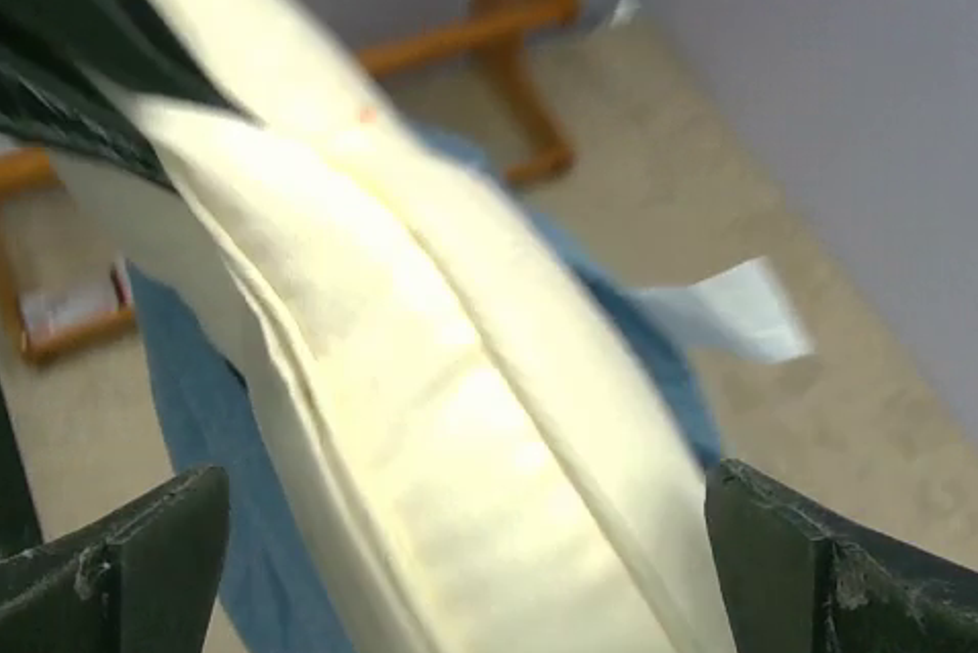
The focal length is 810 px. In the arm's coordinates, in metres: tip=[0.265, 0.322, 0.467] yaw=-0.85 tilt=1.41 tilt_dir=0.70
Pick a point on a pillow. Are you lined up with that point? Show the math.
Pillow: at (492, 480)
Where the gripper would land, going straight down: (465, 472)
Gap right in the picture ≈ 0.004 m
Gap up in the picture ≈ -0.006 m
Picture right, in the arm's axes = (cos(yaw), sin(yaw)) = (cos(-0.85), sin(-0.85)) = (0.660, -0.751)
Picture up, in the arm's axes = (-sin(yaw), cos(yaw)) = (0.751, 0.660)
Move = gap right · picture right + gap up · picture up = 0.004 · (0.660, -0.751) + (-0.006) · (0.751, 0.660) = (-0.002, -0.007) m
New position = tip + move = (0.265, 0.322) + (-0.002, -0.007) = (0.263, 0.315) m
Length of the move = √((-0.002)² + (-0.007)²) = 0.007 m
Lined up (within 0.02 m)? 0.007 < 0.02, so yes
